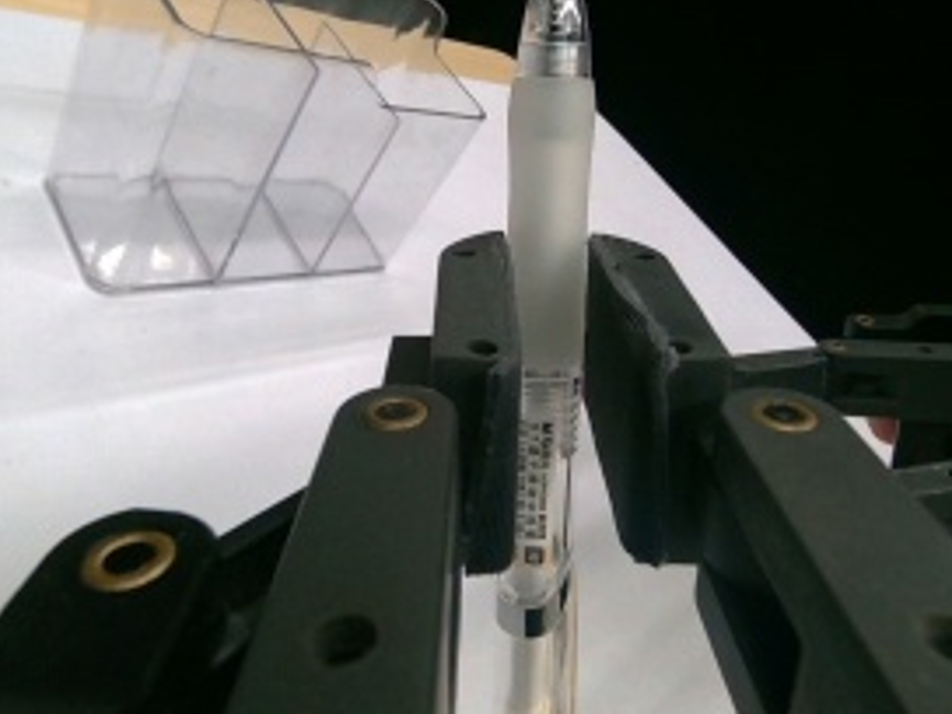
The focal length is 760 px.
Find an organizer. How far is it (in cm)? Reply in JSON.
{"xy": [246, 138], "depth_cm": 23.2}
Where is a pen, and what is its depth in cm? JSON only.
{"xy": [551, 169], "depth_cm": 9.8}
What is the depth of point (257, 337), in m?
0.272
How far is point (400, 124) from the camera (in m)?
0.263
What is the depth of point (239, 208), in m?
0.255
